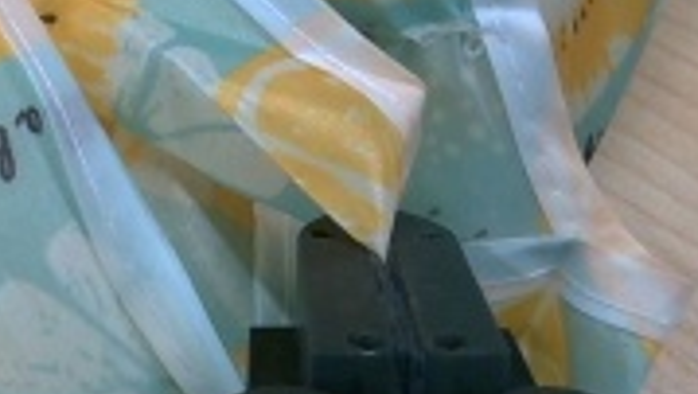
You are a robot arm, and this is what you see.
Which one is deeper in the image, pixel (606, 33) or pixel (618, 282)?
Pixel (606, 33).

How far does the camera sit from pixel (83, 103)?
About 10.2cm.

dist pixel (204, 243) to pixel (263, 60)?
About 2.4cm.

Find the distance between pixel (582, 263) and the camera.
About 10.0cm.

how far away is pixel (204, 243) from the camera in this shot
About 10.5cm.

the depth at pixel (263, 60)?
About 10.2cm.

